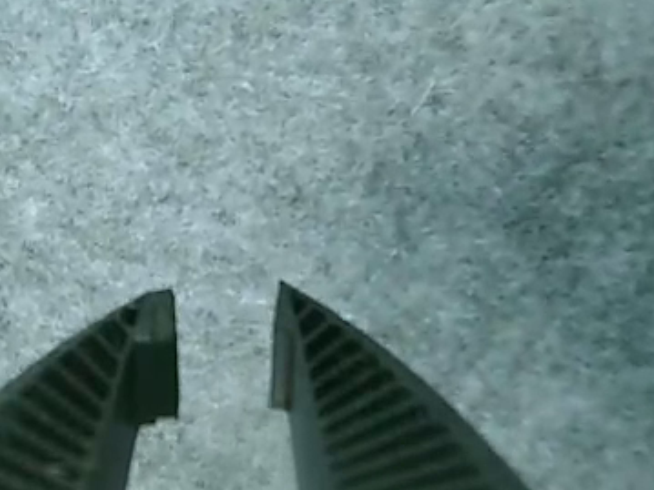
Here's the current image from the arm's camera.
Q: So how far away from us is point <292, 86> in this picture?
A: Along the camera's viewing axis, point <292, 86> is 170 millimetres out.
Q: Find the depth of point <521, 396>.
A: Point <521, 396> has a depth from the camera of 177 millimetres.
Q: What is the distance between the camera and point <633, 325>?
A: The distance from the camera to point <633, 325> is 170 millimetres.
Q: what depth is point <605, 288> at
A: The distance from the camera to point <605, 288> is 170 millimetres.
Q: What depth does the camera see point <303, 245> at?
A: The distance from the camera to point <303, 245> comes out to 176 millimetres.
Q: Judging from the image, how far is point <521, 396> from point <605, 288>?
A: The 3D distance between point <521, 396> and point <605, 288> comes to 27 millimetres.
Q: Point <292, 86> and point <303, 245>: distance?
A: The distance separating point <292, 86> and point <303, 245> is roughly 34 millimetres.
